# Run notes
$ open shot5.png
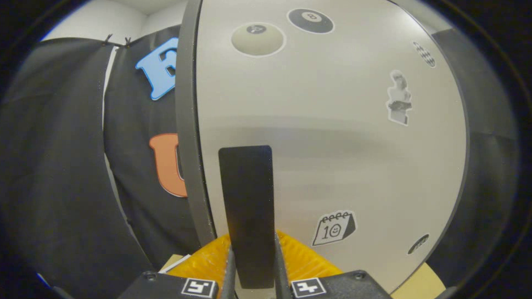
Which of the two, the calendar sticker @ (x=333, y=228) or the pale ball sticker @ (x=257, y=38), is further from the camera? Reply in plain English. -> The calendar sticker is more distant.
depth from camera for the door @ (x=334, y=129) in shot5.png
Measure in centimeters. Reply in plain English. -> 14.3 centimetres.
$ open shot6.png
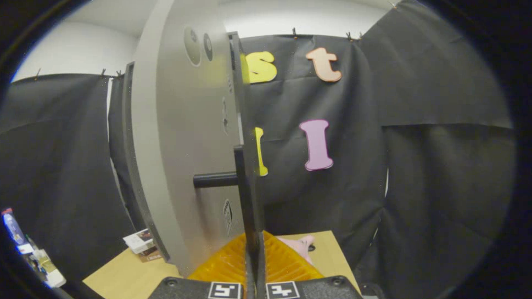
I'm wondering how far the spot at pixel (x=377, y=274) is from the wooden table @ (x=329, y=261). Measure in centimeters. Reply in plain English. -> Roughly 74.1 centimetres.
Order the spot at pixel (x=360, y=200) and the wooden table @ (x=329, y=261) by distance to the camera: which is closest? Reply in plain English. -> I'd say the wooden table @ (x=329, y=261).
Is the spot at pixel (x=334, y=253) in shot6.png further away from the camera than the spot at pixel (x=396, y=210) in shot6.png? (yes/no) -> No
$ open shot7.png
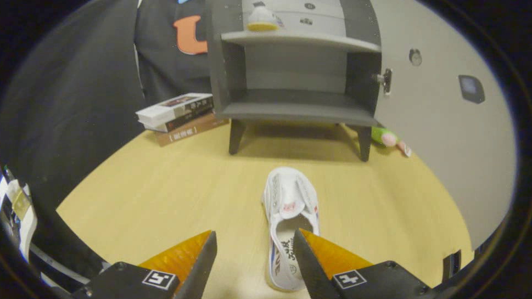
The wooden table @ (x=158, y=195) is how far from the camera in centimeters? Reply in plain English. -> Depth: 29.9 centimetres.
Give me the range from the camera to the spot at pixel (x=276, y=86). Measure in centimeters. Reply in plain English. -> Somewhere near 58.8 centimetres.
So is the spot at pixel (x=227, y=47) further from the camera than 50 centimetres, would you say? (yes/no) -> No
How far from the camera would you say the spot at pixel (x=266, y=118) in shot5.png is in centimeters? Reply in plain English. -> The camera is 14.0 centimetres from the spot at pixel (x=266, y=118) in shot5.png.
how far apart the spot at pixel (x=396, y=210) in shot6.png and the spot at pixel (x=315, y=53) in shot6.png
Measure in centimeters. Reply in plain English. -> 118.7 centimetres
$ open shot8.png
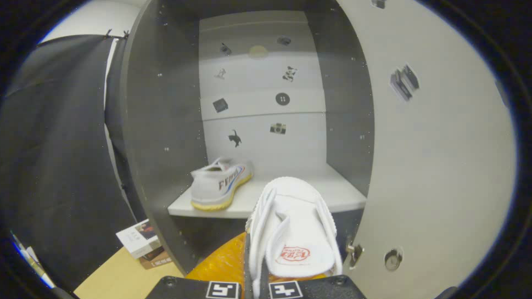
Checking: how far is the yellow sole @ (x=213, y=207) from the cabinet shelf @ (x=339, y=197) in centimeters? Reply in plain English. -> Around 20.8 centimetres, point to point.
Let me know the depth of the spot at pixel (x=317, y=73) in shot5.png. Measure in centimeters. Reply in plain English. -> Depth: 13.7 centimetres.
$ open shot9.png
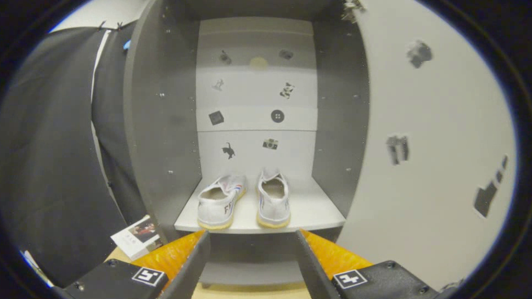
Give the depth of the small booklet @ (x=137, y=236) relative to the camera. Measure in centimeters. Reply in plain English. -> The depth is 42.9 centimetres.
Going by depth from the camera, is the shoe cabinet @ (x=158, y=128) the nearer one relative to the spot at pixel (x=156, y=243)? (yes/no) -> Yes
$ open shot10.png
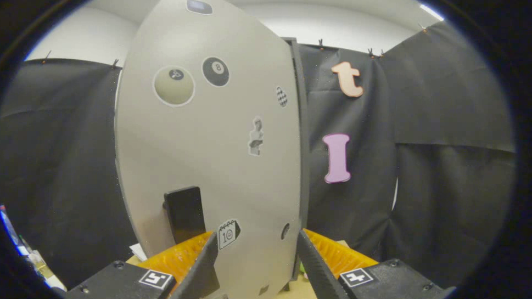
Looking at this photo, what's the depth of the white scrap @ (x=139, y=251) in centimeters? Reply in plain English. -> 51.4 centimetres from the camera.
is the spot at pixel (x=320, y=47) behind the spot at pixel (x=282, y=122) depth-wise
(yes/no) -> Yes
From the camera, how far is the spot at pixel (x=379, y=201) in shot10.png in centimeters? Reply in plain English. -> That's 96.9 centimetres.
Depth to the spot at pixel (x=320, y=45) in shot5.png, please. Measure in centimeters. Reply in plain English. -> I'd say 13.4 centimetres.
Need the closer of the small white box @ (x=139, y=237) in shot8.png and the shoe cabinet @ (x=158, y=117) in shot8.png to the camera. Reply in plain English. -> That would be the shoe cabinet.
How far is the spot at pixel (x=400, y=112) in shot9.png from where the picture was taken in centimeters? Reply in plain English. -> The depth is 17.8 centimetres.
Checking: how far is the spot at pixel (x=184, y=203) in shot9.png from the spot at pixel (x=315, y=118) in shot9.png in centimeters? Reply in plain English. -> Estimated: 43.9 centimetres.
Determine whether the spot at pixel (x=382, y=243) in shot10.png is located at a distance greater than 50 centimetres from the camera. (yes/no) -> Yes
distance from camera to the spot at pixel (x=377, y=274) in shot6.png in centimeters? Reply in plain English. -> I'd estimate 78.7 centimetres.
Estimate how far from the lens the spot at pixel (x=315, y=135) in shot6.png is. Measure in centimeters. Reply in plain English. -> The spot at pixel (x=315, y=135) in shot6.png sits about 96.8 centimetres away.
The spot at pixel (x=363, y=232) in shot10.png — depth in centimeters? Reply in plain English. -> Roughly 99.4 centimetres from the viewpoint.
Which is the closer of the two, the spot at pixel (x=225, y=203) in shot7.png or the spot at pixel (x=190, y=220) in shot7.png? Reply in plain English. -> Pretty sure it's the spot at pixel (x=190, y=220) in shot7.png.
